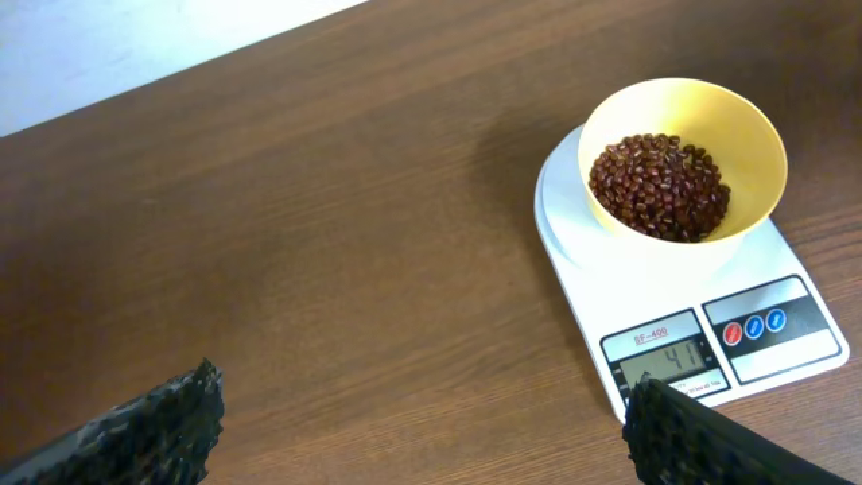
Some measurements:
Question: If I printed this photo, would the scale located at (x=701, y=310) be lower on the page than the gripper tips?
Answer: No.

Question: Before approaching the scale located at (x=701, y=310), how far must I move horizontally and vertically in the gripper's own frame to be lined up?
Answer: You'd move 18.4 centimeters to the right and 9.9 centimeters down.

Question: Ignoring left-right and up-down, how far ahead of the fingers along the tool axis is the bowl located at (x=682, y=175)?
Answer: 22.3 centimeters along the approach axis.

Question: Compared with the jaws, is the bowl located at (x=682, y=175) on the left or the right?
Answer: Hmm, right.

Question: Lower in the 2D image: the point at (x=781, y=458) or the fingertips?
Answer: In the 2D image, the point at (x=781, y=458) appears lower than the fingertips.

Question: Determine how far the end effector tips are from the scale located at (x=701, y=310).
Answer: It's 27.3 centimeters.

